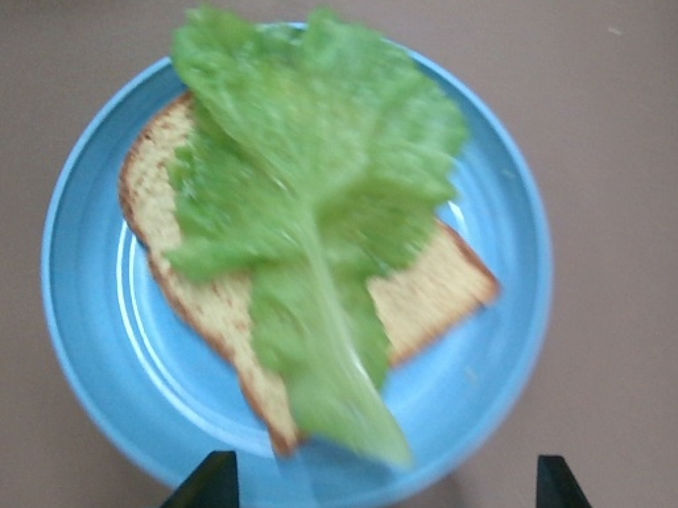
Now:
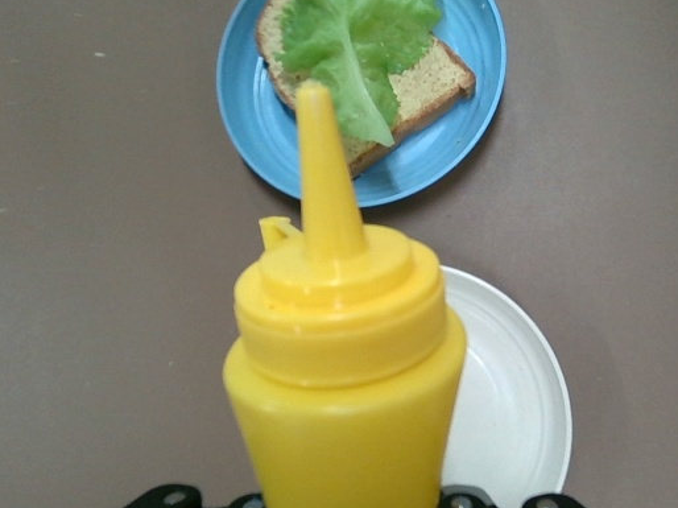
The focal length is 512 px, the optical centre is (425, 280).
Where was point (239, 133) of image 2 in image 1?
[92, 381]
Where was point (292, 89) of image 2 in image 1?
[196, 296]
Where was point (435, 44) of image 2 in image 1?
[440, 231]
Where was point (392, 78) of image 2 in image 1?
[374, 287]
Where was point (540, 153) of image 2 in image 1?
[570, 383]
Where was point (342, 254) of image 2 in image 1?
out of view
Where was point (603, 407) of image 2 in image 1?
out of view
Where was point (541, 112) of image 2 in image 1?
[571, 323]
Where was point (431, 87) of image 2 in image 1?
[434, 300]
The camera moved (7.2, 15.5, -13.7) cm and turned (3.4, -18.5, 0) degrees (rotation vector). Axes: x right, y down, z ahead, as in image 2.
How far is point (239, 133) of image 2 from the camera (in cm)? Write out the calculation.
Match in image 1: (92, 381)
Lens distortion: small
Without the rotation = (92, 381) rotated by (-3.4, 18.5, 0) degrees = (290, 397)
Parallax in y = 397 − 133 = 264 px
Pixels from centre = 397 − 280 = 117 px
Depth = (focal length × move down − pixels from centre × move ahead) ÷ parallax = (512 × 15.5 − 117 × (-13.7)) ÷ 264 = (7936 − (-1602.9)) ÷ 264 = 9538.9 ÷ 264 = 36.1 cm
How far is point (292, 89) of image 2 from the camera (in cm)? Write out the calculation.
Match in image 1: (196, 296)
Lens distortion: small
Without the rotation = (196, 296) rotated by (-3.4, 18.5, 0) degrees = (374, 324)
Parallax in y = 324 − 89 = 235 px
Pixels from centre = 324 − 280 = 44 px
Depth = (focal length × move down − pixels from centre × move ahead) ÷ parallax = (512 × 15.5 − 44 × (-13.7)) ÷ 235 = (7936 − (-602.8)) ÷ 235 = 8538.8 ÷ 235 = 36.3 cm
